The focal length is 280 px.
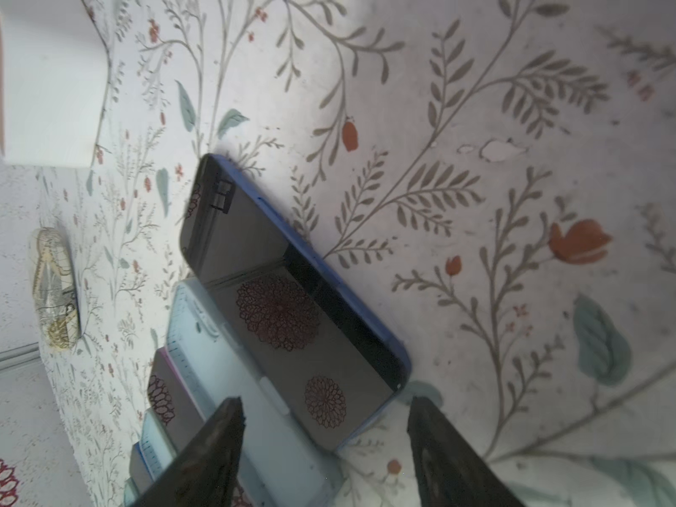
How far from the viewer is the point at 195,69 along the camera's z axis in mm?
163

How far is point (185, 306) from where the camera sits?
7.91 inches

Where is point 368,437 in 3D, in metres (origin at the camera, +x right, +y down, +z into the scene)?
(0.013, 0.078, 0.129)

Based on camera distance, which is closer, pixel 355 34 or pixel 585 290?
pixel 585 290

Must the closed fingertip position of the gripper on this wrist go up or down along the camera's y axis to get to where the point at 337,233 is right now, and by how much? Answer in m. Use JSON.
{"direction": "up", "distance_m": 0.059}

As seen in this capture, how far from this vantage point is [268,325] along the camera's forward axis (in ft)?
0.481

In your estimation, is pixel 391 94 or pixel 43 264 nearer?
pixel 391 94

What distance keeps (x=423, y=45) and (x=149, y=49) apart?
0.640ft

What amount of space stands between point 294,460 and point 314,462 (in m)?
0.018

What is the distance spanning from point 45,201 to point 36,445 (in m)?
0.512

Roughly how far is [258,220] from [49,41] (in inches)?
8.56

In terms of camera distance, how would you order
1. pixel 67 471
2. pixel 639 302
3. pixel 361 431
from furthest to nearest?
pixel 67 471, pixel 361 431, pixel 639 302

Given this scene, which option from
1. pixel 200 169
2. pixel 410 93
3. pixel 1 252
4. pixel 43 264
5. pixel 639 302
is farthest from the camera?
pixel 1 252

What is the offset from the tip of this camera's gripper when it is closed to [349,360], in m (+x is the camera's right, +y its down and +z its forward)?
(0.009, -0.008, 0.027)

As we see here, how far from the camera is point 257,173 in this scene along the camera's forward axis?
0.146 m

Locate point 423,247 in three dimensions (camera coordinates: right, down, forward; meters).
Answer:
(0.030, -0.002, 0.103)

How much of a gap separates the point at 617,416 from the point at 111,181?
0.351m

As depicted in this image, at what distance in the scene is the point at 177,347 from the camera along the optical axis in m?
0.219

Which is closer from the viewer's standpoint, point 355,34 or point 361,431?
point 355,34

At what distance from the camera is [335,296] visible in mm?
119

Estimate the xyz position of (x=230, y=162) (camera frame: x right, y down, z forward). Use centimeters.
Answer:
(-6.0, -4.7, 15.6)

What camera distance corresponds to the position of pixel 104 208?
274mm

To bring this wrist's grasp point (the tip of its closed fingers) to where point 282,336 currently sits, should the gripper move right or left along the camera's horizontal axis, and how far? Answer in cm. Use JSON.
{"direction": "left", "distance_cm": 2.4}

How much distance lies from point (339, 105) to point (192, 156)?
0.367 feet

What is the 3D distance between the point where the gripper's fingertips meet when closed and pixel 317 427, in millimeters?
52

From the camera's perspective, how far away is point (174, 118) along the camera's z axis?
182 mm

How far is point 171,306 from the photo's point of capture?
0.205 m
